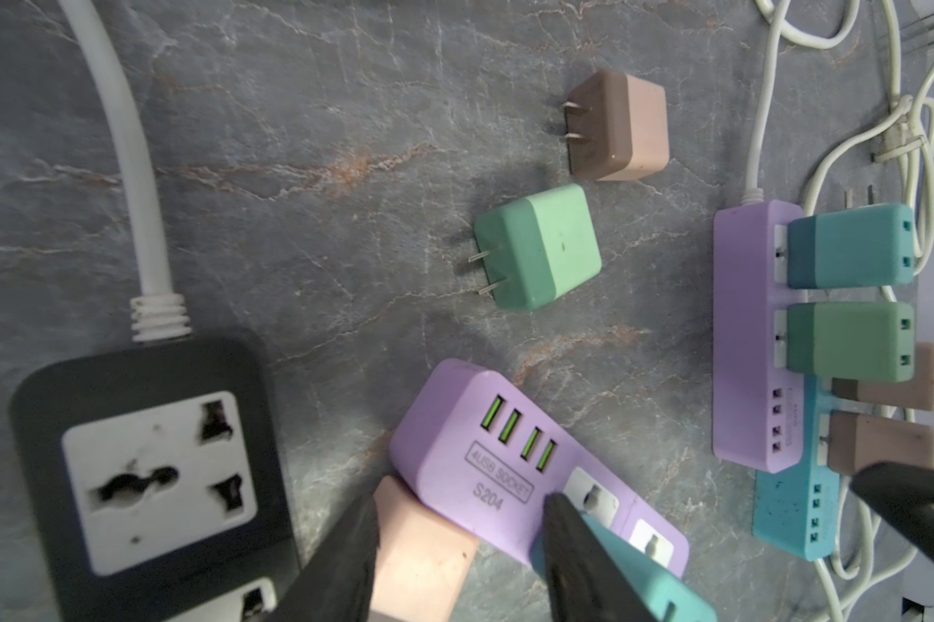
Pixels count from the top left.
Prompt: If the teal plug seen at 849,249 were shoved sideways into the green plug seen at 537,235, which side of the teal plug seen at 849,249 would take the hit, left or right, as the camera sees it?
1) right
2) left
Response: 2

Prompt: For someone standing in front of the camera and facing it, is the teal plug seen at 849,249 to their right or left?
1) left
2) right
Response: 1

